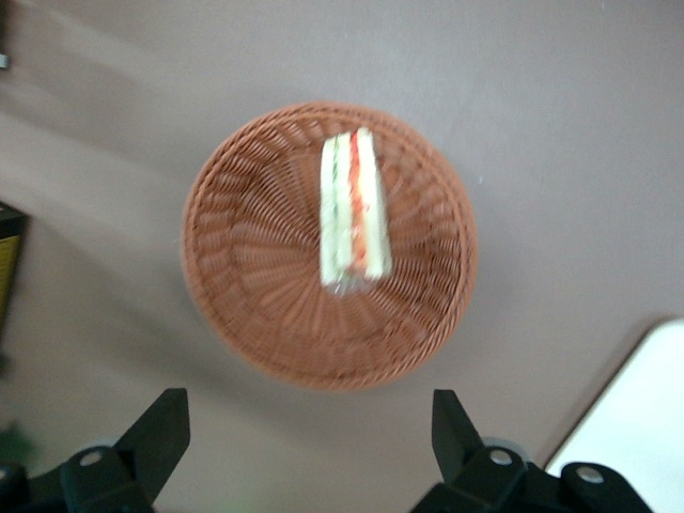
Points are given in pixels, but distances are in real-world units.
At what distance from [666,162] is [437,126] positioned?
0.742 ft

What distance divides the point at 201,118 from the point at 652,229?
0.482 meters

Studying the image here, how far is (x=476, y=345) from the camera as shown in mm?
476

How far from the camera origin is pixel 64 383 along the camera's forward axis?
0.546m

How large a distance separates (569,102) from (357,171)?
0.223 m

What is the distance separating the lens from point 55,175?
468 mm

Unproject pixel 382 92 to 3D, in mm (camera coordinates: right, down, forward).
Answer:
(37, -169, 411)

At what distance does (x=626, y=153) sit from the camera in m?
0.406

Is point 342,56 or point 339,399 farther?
point 339,399

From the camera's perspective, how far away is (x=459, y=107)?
40.8cm

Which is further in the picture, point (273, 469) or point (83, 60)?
point (273, 469)

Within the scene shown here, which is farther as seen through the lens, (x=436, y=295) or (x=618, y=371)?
(x=618, y=371)

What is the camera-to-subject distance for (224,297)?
45.0 cm

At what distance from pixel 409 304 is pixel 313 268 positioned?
112 mm

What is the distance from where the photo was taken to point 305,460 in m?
0.542

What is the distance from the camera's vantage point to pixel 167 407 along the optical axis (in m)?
0.131

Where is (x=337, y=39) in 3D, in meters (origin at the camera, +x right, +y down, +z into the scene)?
(-0.007, -0.217, 0.402)

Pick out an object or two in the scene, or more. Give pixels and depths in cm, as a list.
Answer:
- round reddish-brown wicker basket (241, 310): 45.8 cm
- pale triangular sandwich (351, 208): 34.3 cm
